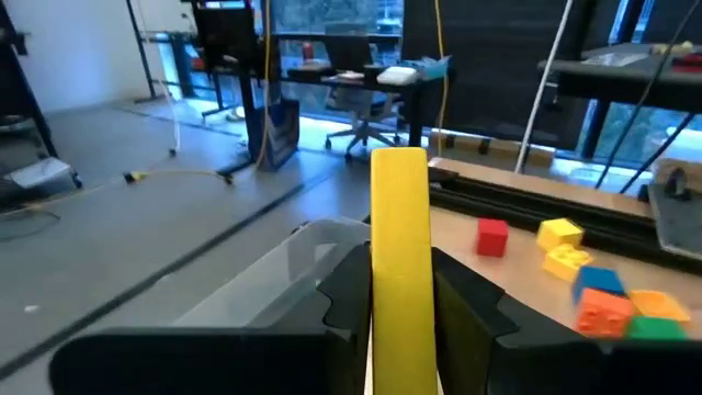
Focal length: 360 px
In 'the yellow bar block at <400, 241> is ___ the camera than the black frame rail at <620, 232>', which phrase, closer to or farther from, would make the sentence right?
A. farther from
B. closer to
B
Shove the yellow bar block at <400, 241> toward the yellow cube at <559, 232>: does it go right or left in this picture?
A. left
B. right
B
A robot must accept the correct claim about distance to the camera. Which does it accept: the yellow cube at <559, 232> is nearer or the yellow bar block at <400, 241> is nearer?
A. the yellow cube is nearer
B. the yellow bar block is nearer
B
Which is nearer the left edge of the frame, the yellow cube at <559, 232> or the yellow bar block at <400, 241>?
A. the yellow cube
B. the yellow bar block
B
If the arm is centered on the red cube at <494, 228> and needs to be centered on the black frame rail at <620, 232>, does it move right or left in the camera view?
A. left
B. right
B
